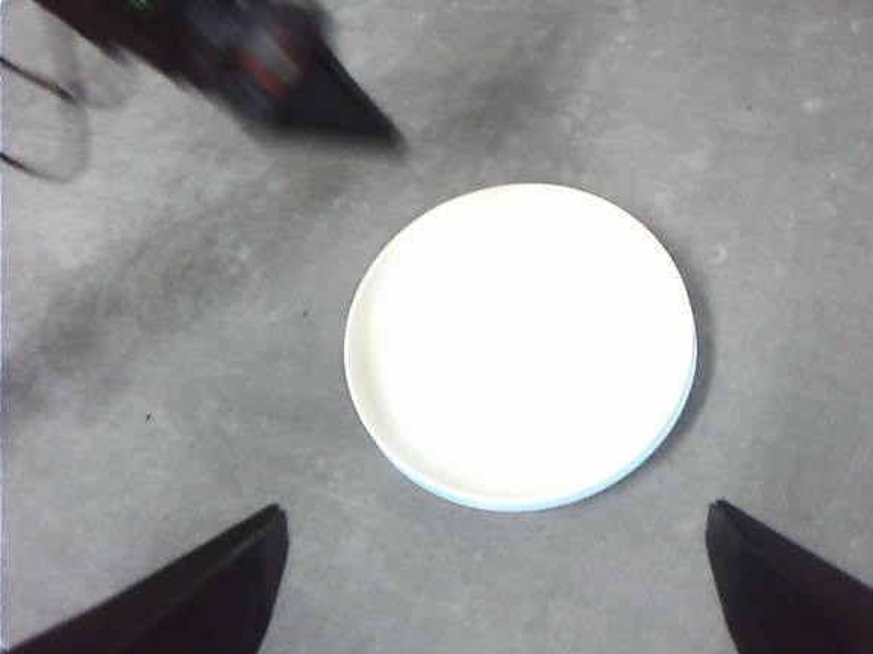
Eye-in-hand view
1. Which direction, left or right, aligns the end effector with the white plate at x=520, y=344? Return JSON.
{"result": "right"}
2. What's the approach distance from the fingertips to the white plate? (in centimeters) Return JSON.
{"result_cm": 29.5}
